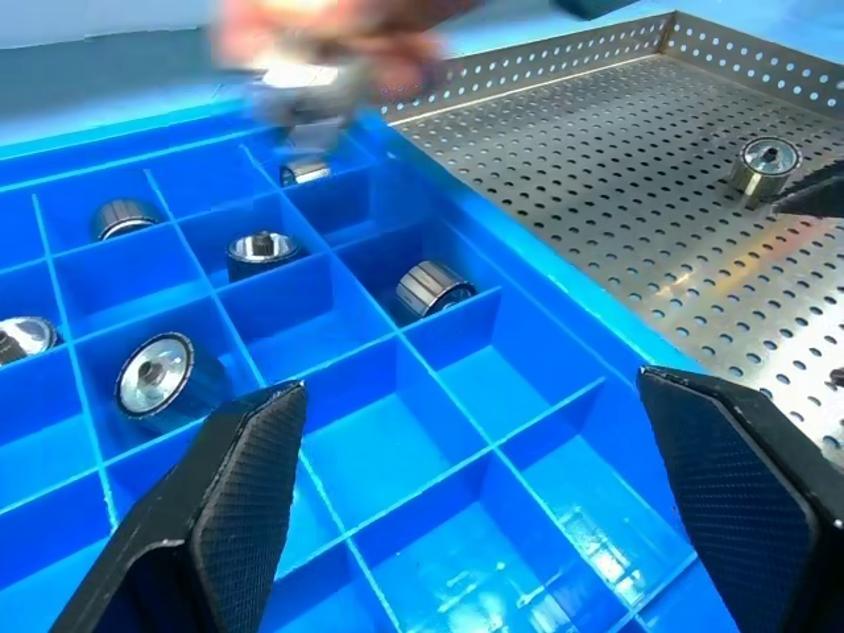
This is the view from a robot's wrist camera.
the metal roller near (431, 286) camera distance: 21 cm
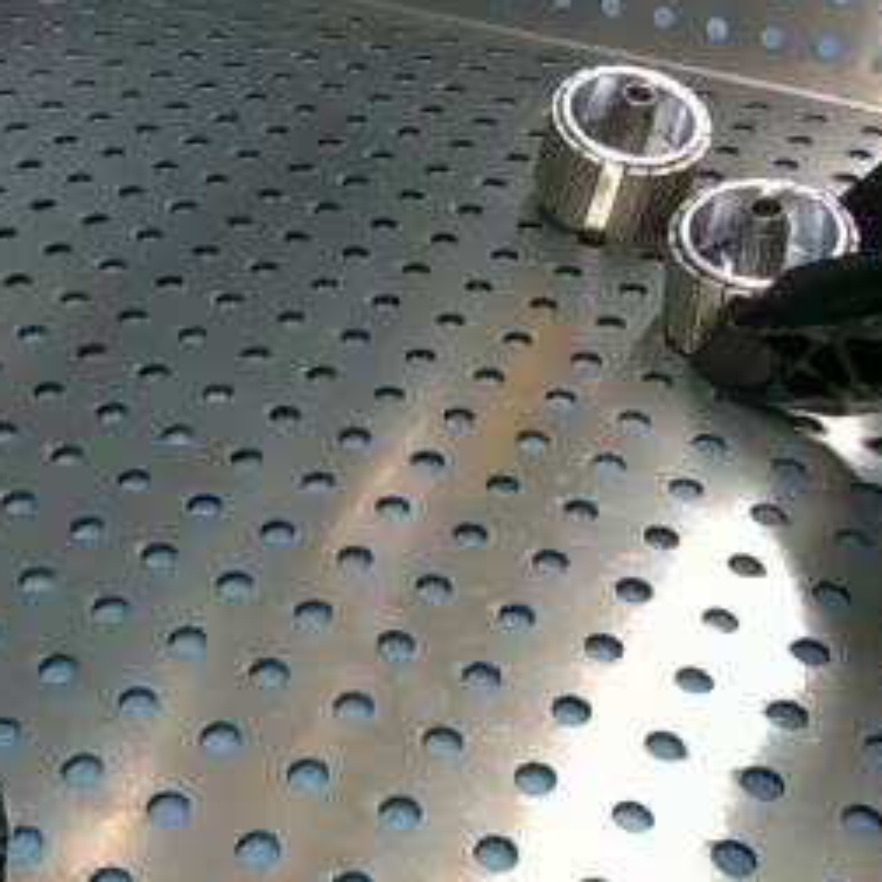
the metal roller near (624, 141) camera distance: 35 cm
